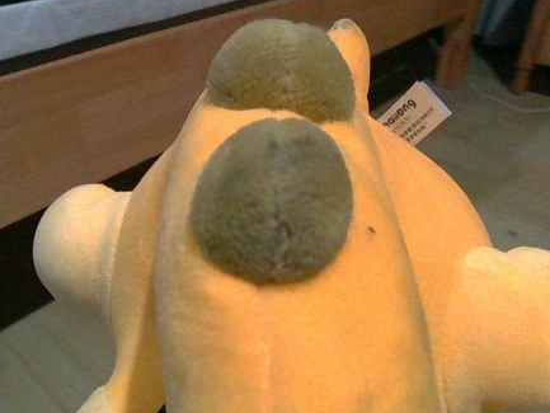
The estimated distance from the spot at x=316, y=139 to the soft orange-yellow plush animal at pixel x=300, y=310 is 0.02 m.
The actual distance between the spot at x=488, y=338 and the spot at x=201, y=19 is close to 0.63 m.
In this image, the depth of the spot at x=208, y=400 is roughly 0.07 m.
